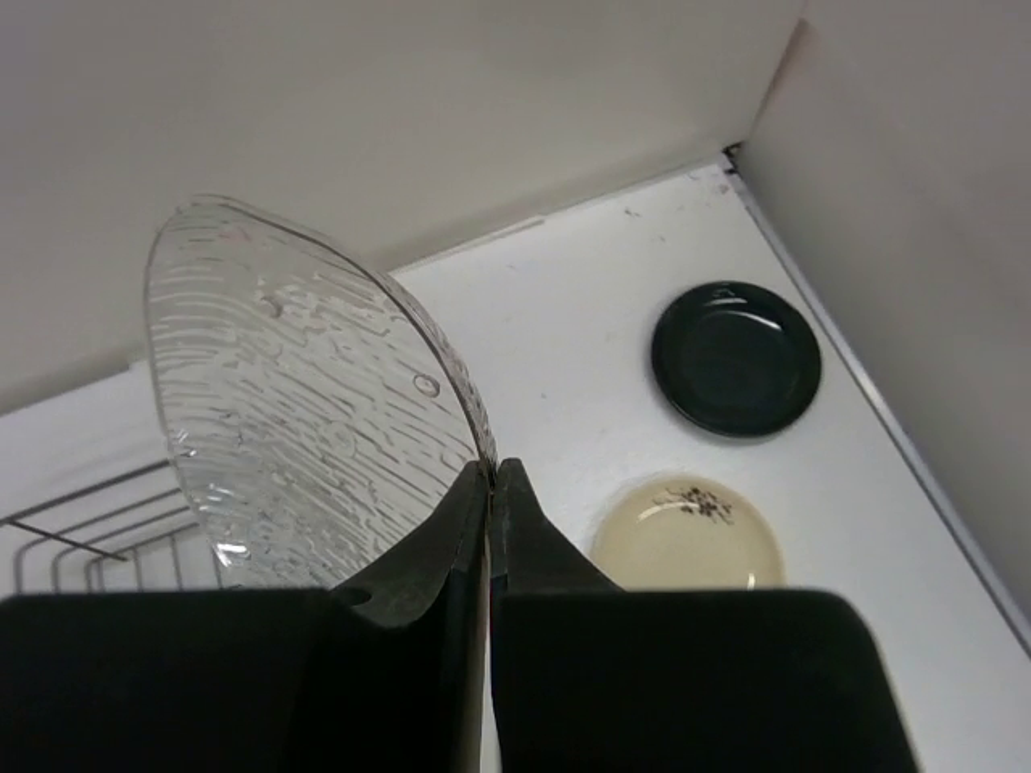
Operator: If the dish rack @ (123, 532) were knocked straight sideways toward the closer of the photo's left and right edges, which edge would it head for, left or right?
Robot: left
Operator: Hooking the black plate @ (735, 355) and towing it rightward across the picture would take it which way, toward the centre or away from the centre?
Robot: away from the centre
Operator: On which side should I place a label so it stays clear of the black plate @ (735, 355), right or left?
Robot: left
Operator: With pixel columns counted from the left edge, is the centre column minus the beige plate @ (679, 532)'s column negative or positive?
Robot: negative
